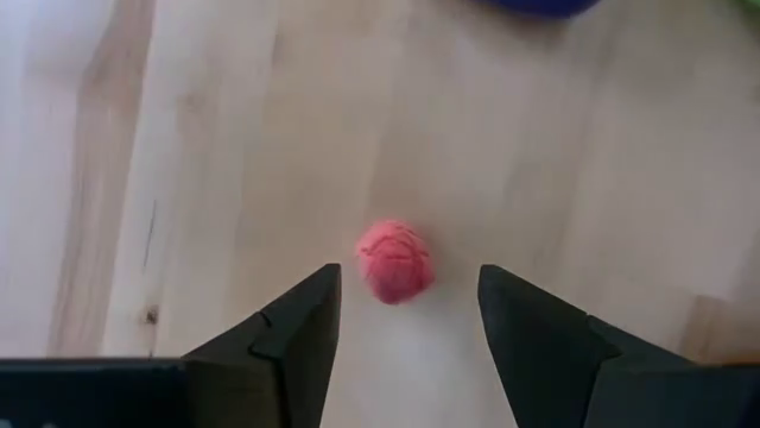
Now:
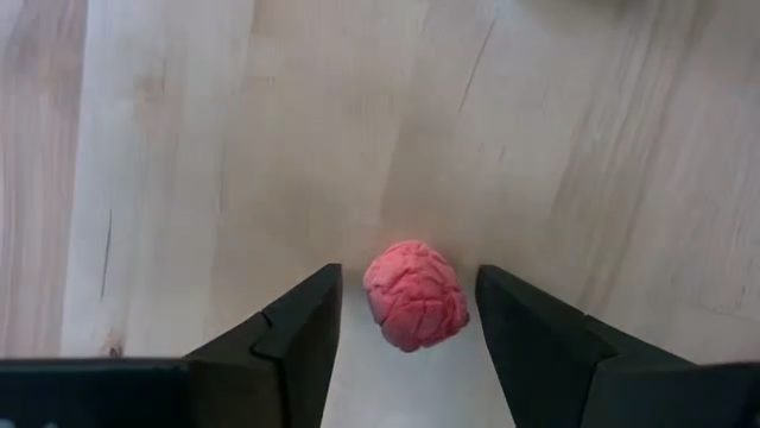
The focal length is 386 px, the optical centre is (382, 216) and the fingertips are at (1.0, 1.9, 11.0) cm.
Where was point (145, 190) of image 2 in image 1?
[184, 184]
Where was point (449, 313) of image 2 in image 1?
[418, 271]
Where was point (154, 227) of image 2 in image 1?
[189, 214]
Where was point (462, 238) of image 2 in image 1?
[431, 219]
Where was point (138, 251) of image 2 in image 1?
[175, 235]
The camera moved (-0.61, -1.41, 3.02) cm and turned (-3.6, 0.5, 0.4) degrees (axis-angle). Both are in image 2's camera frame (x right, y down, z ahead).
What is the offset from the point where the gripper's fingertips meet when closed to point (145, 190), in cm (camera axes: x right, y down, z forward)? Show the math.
In image 1: (184, 184)
Lens distortion: small
With the camera's turn undone = (184, 184) rotated by (3.6, -0.5, -0.4) degrees = (178, 161)
Shift in x = 178 - 145 = 33 px
Pixels from centre = 178 - 382 = -204 px
Depth = (focal length · move right - pixels from centre · move ahead) / shift = (386 · (-0.61) - (-204) · 3.02) / 33 = (-235.46 - (-616.08)) / 33 = 380.62 / 33 = 11.5 cm
Right of the camera = (x - centre x) · depth / focal length = (145 - 382) · 11.5 / 386 = -7.1 cm
Down from the camera = (y - centre y) · depth / focal length = (190 - 216) · 11.5 / 386 = -0.8 cm
Offset = (right, down, depth) - fingertips = (-7.1, -0.8, 11.5) - (1.0, 1.9, 11.0) = (-8.1, -2.7, 0.5) cm
Would the fingertips close on that exact spot? no
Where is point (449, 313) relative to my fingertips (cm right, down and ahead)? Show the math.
In image 1: (418, 271)
Lens distortion: small
With the camera's turn undone = (418, 271) rotated by (3.6, -0.5, -0.4) degrees = (415, 246)
Shift in y = 246 - 313 = -67 px
Pixels from centre = 246 - 216 = 30 px
Depth = (focal length · move down - pixels from centre · move ahead) / shift = (386 · (-1.41) - 30 · 3.02) / (-67) = (-544.26 - 90.6) / (-67) = -634.86 / (-67) = 9.5 cm
Right of the camera = (x - centre x) · depth / focal length = (449 - 382) · 9.5 / 386 = 1.6 cm
Down from the camera = (y - centre y) · depth / focal length = (313 - 216) · 9.5 / 386 = 2.4 cm
Offset = (right, down, depth) - fingertips = (1.6, 2.4, 9.5) - (1.0, 1.9, 11.0) = (0.6, 0.5, -1.5) cm
Would the fingertips close on that exact spot? yes
